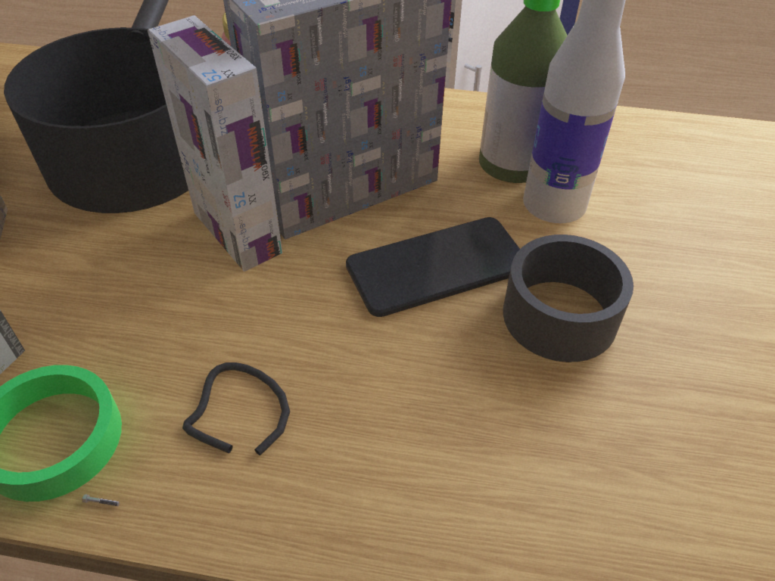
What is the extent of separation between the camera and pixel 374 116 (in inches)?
23.11

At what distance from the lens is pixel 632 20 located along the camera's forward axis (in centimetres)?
274.2

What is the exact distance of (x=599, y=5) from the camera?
1.674 feet

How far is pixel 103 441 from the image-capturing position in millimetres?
467

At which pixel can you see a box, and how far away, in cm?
[219,138], 49.9 cm

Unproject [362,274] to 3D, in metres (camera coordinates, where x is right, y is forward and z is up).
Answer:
(-0.021, 0.588, 0.014)

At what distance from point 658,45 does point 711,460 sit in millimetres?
2491

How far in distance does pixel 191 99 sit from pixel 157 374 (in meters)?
0.204

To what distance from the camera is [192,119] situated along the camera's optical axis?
1.722ft

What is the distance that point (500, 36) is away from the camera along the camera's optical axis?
613 mm

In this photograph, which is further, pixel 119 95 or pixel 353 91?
pixel 119 95

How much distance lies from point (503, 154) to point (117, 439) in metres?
0.416

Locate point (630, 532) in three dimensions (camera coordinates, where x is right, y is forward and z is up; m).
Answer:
(0.155, 0.449, -0.155)

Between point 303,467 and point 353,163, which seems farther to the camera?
point 353,163

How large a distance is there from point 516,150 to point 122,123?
1.142 ft

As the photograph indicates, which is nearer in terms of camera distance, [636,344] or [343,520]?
[343,520]

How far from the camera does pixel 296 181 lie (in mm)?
589

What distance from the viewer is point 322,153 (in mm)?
583
